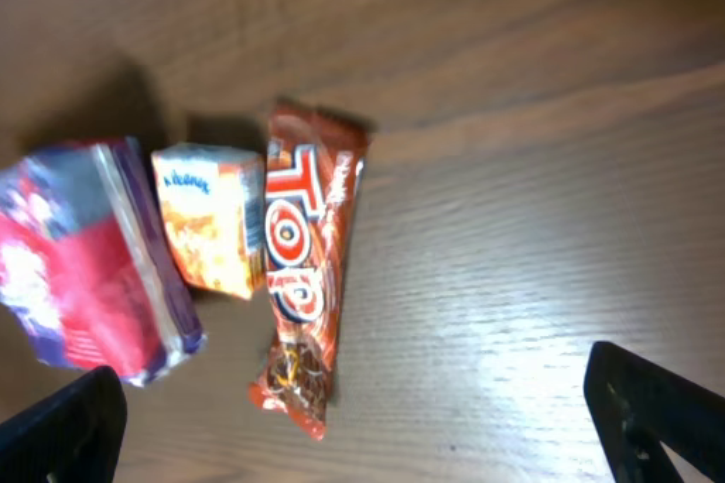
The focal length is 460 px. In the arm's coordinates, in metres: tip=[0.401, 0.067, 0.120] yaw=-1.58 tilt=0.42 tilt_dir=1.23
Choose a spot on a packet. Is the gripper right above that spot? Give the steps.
Packet: pixel (318, 144)
Where the gripper would land: (454, 227)
Error right in the image ~ -0.063 m
Error up in the image ~ 0.035 m
Image right, in the arm's axes = (cos(yaw), sin(yaw)) = (cos(-1.58), sin(-1.58)) = (-0.009, -1.000)
Image up, in the arm's axes = (-sin(yaw), cos(yaw)) = (1.000, -0.009)
Move = error right * image right + error up * image up = -0.063 * (-0.009, -1.000) + 0.035 * (1.000, -0.009) = (0.036, 0.063) m
Target = tip + move = (0.401, 0.067) + (0.036, 0.063) = (0.437, 0.130) m
Distance to move = sqrt(0.036**2 + 0.063**2) = 0.073 m
Lined up (within 0.02 m)? 0.073 >= 0.02, so no
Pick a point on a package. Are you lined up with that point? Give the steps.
Package: pixel (60, 212)
Where the gripper would land: (454, 227)
Error right in the image ~ -0.165 m
Error up in the image ~ 0.006 m
Image right, in the arm's axes = (cos(yaw), sin(yaw)) = (cos(-1.58), sin(-1.58)) = (-0.009, -1.000)
Image up, in the arm's axes = (-sin(yaw), cos(yaw)) = (1.000, -0.009)
Move = error right * image right + error up * image up = -0.165 * (-0.009, -1.000) + 0.006 * (1.000, -0.009) = (0.007, 0.165) m
Target = tip + move = (0.401, 0.067) + (0.007, 0.165) = (0.408, 0.232) m
Distance to move = sqrt(0.007**2 + 0.165**2) = 0.165 m
Lined up (within 0.02 m)? 0.165 >= 0.02, so no
